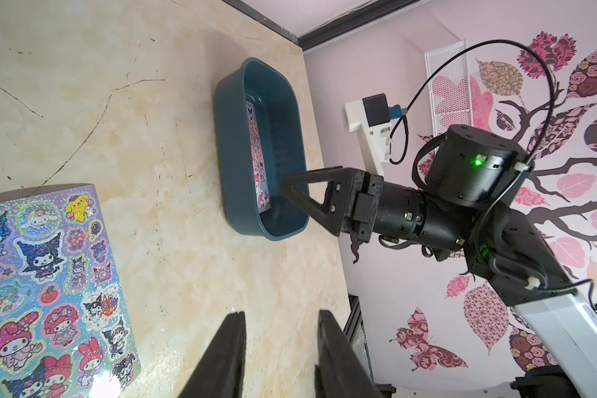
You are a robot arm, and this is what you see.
1. How far ahead of the fingertips is the dark teal storage box at <258, 84>, measured along the gripper's pointing direction? I need it in centimeters.
39.5 centimeters
2. how much do we shift the wrist sideways to center the fingers on the dark teal storage box at <258, 84>
I need it in centimeters.
2.8 centimeters left
3. Vertically, in the gripper's view, how far is the dark teal storage box at <258, 84> from the jaws' center line? I need it in centimeters.
1.9 centimeters up
